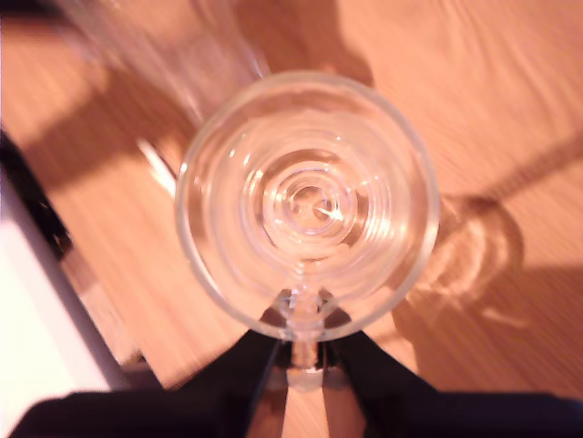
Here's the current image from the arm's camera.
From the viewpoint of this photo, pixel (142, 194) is 29.6 cm away.
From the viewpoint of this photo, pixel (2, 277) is 31.3 cm away.
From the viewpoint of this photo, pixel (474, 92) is 25.2 cm away.
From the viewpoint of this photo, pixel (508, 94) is 24.7 cm away.
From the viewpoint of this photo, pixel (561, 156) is 23.5 cm away.
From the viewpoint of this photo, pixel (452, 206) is 24.4 cm away.
